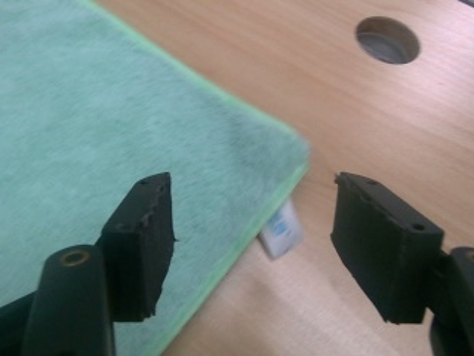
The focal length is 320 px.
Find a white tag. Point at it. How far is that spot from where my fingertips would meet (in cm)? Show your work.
Where the fingertips would meet: at (251, 196), depth ≈ 11.2 cm
White tag: at (282, 233), depth ≈ 16.9 cm
Ahead = object depth - fingertip depth = 16.9 - 11.2 = 5.7 cm
Right of the fingertips ≈ 2.1 cm
Down from the fingertips ≈ 2.3 cm
Distance = √(ahead² + right² + down²) = √(5.7² + 2.1² + 2.3²) = 6.5 cm
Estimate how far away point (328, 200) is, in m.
0.180
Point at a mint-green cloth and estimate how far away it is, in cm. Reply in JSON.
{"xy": [61, 111], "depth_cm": 18.9}
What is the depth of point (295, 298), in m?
0.156
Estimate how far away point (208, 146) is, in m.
0.188
